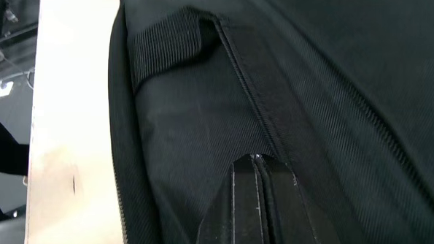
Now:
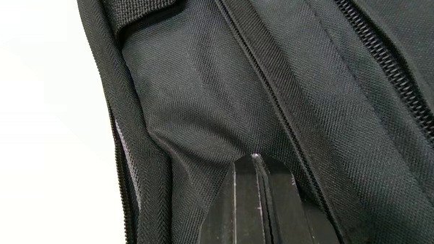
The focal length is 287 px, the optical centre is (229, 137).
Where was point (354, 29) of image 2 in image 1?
[353, 108]
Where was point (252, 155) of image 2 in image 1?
on the gripper
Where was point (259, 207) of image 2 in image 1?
on the gripper
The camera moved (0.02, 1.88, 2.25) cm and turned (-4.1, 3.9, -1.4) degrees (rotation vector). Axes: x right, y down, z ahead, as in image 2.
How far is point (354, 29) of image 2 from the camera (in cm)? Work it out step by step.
Same point in image 1: (353, 108)
Lens distortion: small
Without the rotation = (353, 108) rotated by (4.1, -3.9, 1.4) degrees = (332, 91)
Disparity in y = 91 - 29 = 62 px
Pixels from centre = 91 - 137 = -46 px
Depth = (focal length · move down - pixels from centre · move ahead) / disparity = (287 · 1.88 - (-46) · 2.25) / 62 = (539.56 - (-103.5)) / 62 = 643.06 / 62 = 10.4 cm
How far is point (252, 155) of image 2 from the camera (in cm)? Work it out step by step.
Same point in image 1: it moves with the camera, so can't triangulate
Estimated depth ≈ 8.7 cm
